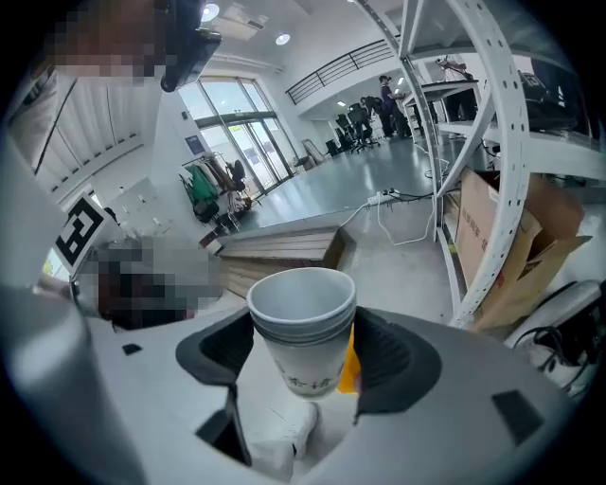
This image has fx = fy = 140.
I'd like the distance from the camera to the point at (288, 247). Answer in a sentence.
The point at (288, 247) appears at a camera distance of 1.11 meters.
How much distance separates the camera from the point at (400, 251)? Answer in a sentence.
The point at (400, 251) lies at roughly 0.81 meters from the camera.
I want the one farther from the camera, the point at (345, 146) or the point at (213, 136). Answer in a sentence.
Of the point at (345, 146) and the point at (213, 136), the one with the larger depth is the point at (345, 146).
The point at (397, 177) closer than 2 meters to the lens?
yes
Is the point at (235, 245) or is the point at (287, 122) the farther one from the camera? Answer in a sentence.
Between the point at (287, 122) and the point at (235, 245), the one that lies farther from the camera is the point at (287, 122).
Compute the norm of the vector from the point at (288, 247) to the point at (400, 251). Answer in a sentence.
The distance separating the point at (288, 247) and the point at (400, 251) is roughly 0.79 meters.
